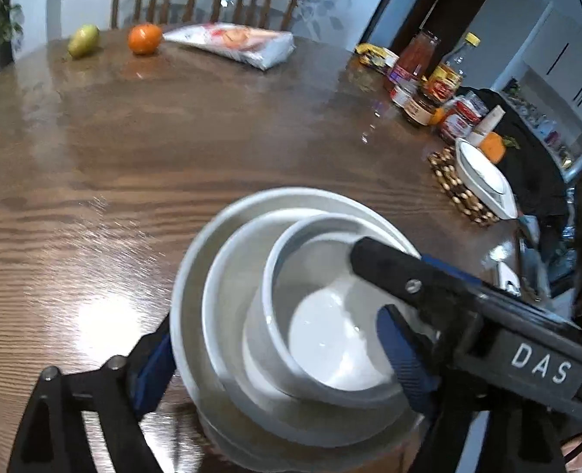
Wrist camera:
**The surface at column 183, row 354 and the surface at column 143, row 122: distance?
(a) 36 centimetres
(b) 23 centimetres
(c) 56 centimetres
(d) 87 centimetres**
(b) 23 centimetres

**How far off is the surface at column 132, row 227 from the surface at column 445, row 47?
(a) 74 centimetres
(b) 335 centimetres
(c) 157 centimetres**
(b) 335 centimetres

**Can you see whether the surface at column 445, row 47 or the surface at column 143, row 122 is farther from the camera?
(a) the surface at column 445, row 47
(b) the surface at column 143, row 122**
(a) the surface at column 445, row 47

**Does the surface at column 399, row 339 lie beyond 6 centimetres of the camera?
(a) No
(b) Yes**
(b) Yes

**Find the distance between the surface at column 132, row 227 and the camera.
(a) 8 centimetres
(b) 32 centimetres
(c) 16 centimetres
(d) 64 centimetres**
(c) 16 centimetres

**How much more distant than the surface at column 183, row 354 is the surface at column 124, row 179?
(a) 15 centimetres
(b) 10 centimetres
(c) 23 centimetres
(d) 6 centimetres**
(b) 10 centimetres

